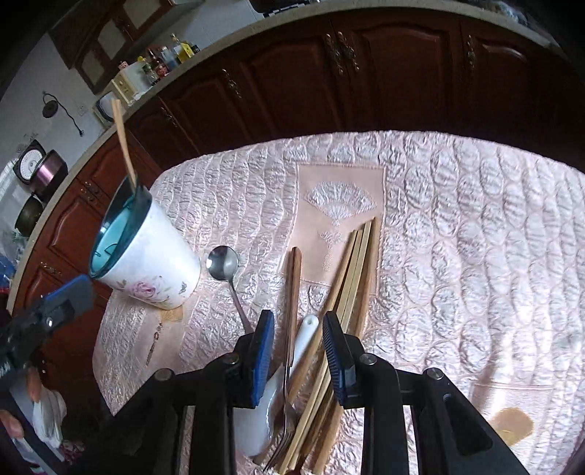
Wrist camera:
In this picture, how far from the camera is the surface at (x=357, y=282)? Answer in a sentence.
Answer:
The estimated depth of the surface at (x=357, y=282) from the camera is 19.2 centimeters.
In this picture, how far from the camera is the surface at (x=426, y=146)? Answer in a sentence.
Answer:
The estimated depth of the surface at (x=426, y=146) from the camera is 18.5 centimeters.
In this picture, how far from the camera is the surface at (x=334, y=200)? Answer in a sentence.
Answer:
The estimated depth of the surface at (x=334, y=200) from the camera is 23.5 centimeters.
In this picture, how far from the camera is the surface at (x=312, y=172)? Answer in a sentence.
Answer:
The estimated depth of the surface at (x=312, y=172) from the camera is 24.5 centimeters.
